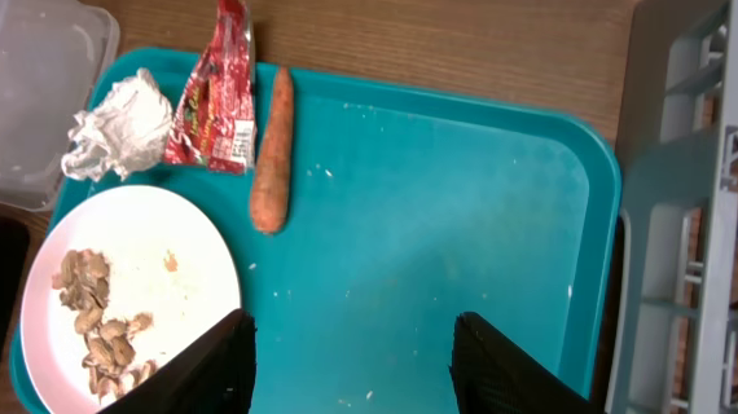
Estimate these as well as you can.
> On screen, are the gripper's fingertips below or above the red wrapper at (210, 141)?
below
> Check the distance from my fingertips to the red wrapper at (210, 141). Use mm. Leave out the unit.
267
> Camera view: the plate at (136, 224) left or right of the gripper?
left
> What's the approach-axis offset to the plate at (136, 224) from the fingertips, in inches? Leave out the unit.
8
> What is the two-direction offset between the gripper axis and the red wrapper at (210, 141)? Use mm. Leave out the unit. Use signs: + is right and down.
[-113, 39]
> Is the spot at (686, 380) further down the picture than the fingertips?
yes
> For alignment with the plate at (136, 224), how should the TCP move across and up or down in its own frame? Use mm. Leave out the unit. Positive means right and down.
[-174, 100]
